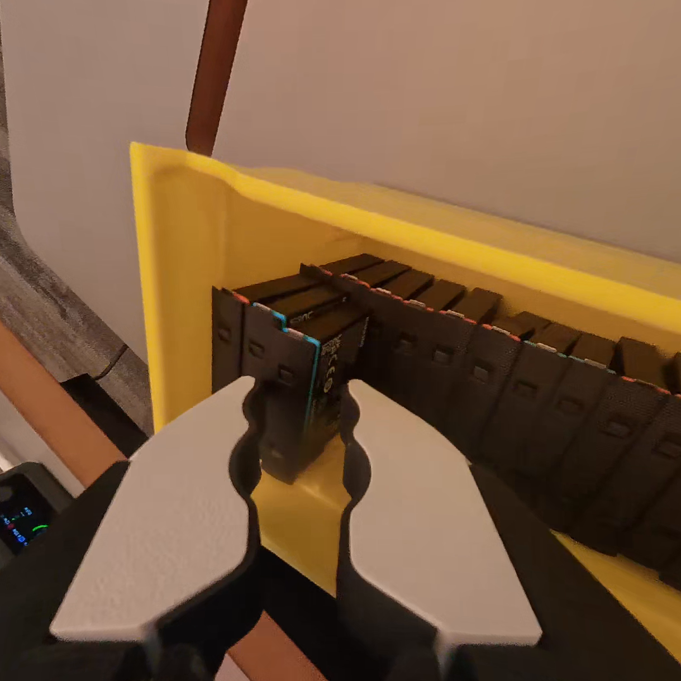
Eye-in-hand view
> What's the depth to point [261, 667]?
Approx. 208 mm
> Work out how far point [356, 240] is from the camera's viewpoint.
Approx. 196 mm
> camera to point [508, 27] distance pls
Approx. 159 mm
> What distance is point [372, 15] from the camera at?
Approx. 179 mm
